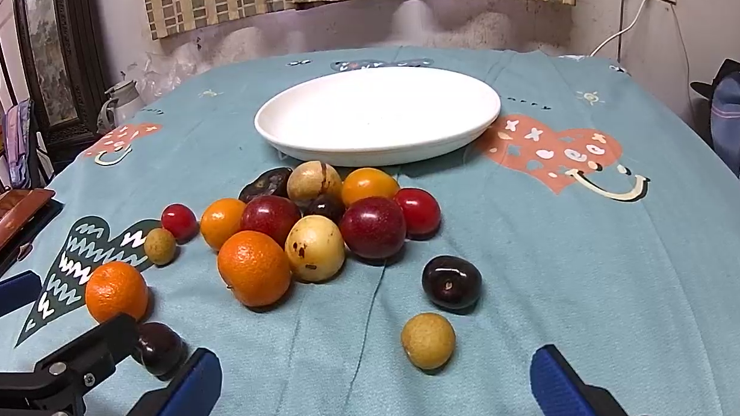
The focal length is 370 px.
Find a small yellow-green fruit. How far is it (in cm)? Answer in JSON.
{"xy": [314, 178], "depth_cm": 25.4}
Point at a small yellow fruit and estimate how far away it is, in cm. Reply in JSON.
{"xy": [428, 339], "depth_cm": 16.4}
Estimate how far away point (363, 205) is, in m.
0.221
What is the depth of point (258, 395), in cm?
16.5
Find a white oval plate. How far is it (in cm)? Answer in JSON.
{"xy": [384, 116], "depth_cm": 39.7}
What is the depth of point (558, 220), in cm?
23.6
